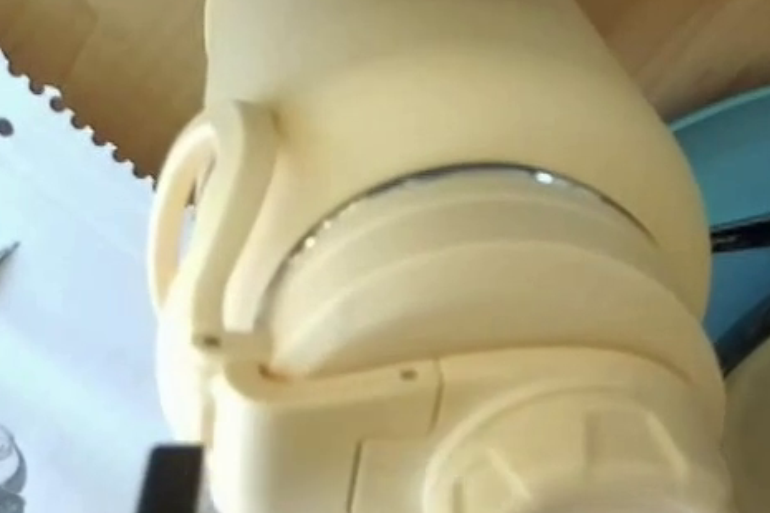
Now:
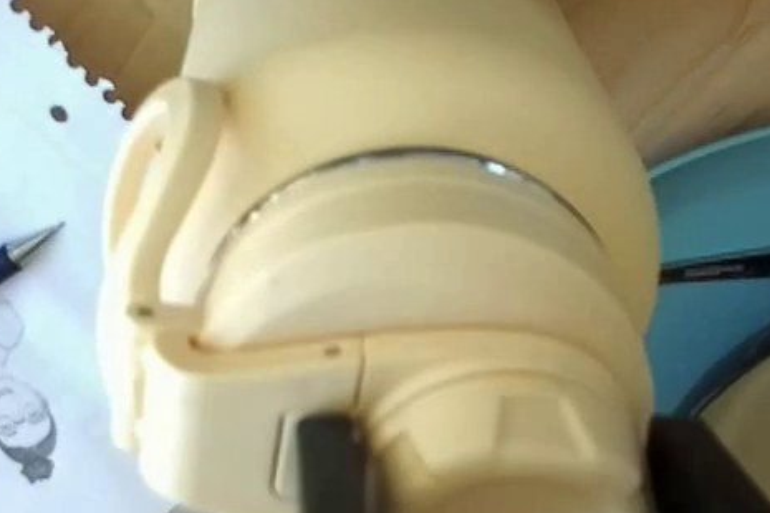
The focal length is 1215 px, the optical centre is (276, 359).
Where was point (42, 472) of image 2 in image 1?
[13, 510]
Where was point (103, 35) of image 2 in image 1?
[45, 39]
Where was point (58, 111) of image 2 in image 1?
[3, 124]
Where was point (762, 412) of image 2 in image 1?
[764, 388]
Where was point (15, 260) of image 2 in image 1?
out of view
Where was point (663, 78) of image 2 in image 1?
[642, 45]
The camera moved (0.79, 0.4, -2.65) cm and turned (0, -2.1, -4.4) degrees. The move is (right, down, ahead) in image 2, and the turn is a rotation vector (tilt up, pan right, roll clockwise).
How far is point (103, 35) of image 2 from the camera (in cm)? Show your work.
Match in image 1: (45, 39)
Lens distortion: small
With the camera's turn undone = (45, 39) rotated by (0, 2.1, 4.4) degrees = (116, 26)
Disparity in x = 116 − 103 = 13 px
Pixels from centre = 116 − 276 = -160 px
Depth = (focal length × move right − pixels from centre × move ahead) ÷ disparity = (1215 × 0.79 − (-160) × (-2.65)) ÷ 13 = (959.85 − 424) ÷ 13 = 535.85 ÷ 13 = 41.2 cm
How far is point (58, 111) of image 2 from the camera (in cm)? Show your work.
Match in image 1: (3, 124)
Lens distortion: small
With the camera's turn undone = (3, 124) rotated by (0, 2.1, 4.4) degrees = (68, 107)
Disparity in x = 68 − 58 = 10 px
Pixels from centre = 68 − 276 = -208 px
Depth = (focal length × move right − pixels from centre × move ahead) ÷ disparity = (1215 × 0.79 − (-208) × (-2.65)) ÷ 10 = (959.85 − 551.2) ÷ 10 = 408.65 ÷ 10 = 40.9 cm
